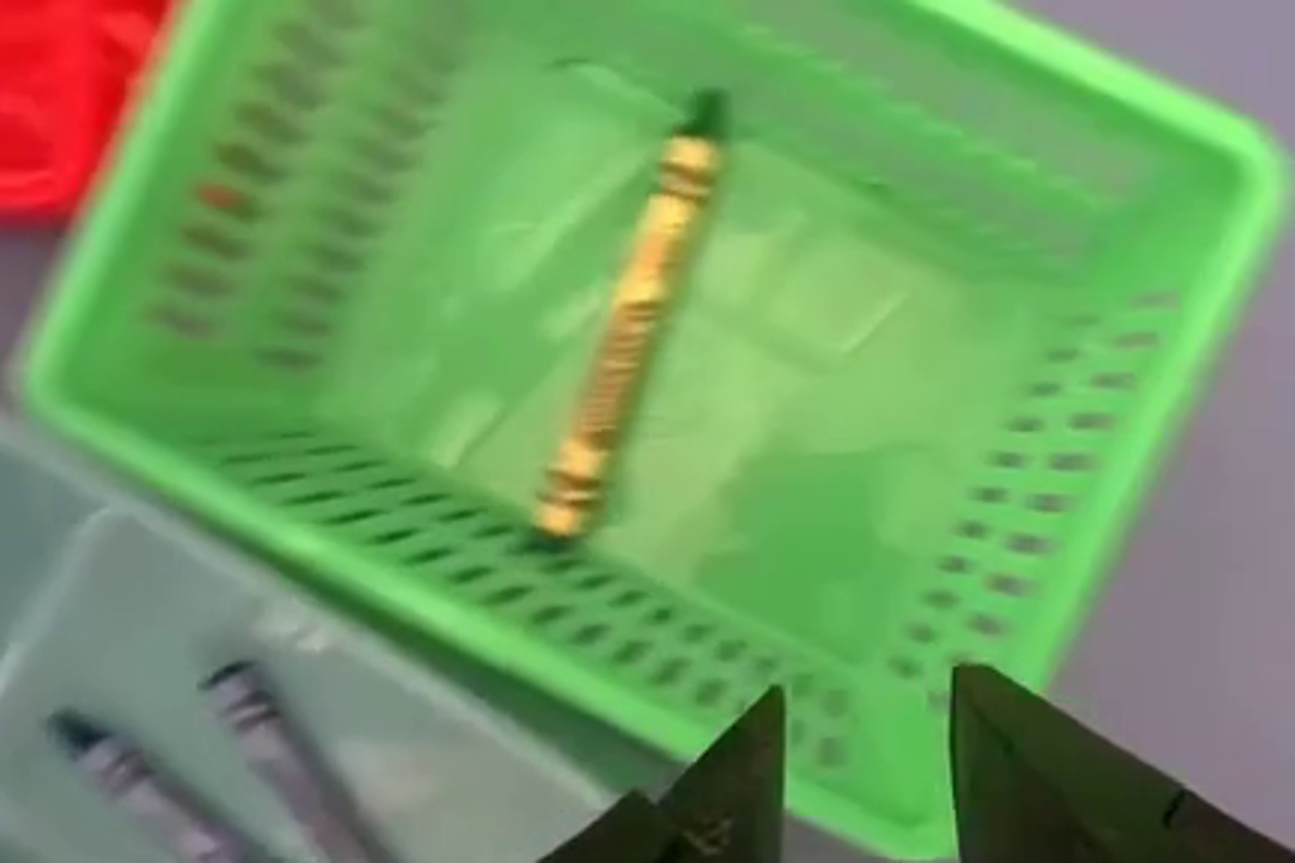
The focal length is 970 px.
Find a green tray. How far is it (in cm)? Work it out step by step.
Position in the image: (1100, 447)
Opposite edges: (169, 50), (1125, 520)
Size in the image = √((1125 − 169)² + (520 − 50)²) = 1065 px
Real size ≈ 15.3 cm
Depth = focal length × real size ÷ size in the image = 970 × 15.3 ÷ 1065 = 13.9 cm
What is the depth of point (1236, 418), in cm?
19.0
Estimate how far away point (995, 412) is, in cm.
18.8
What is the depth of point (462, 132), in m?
0.192
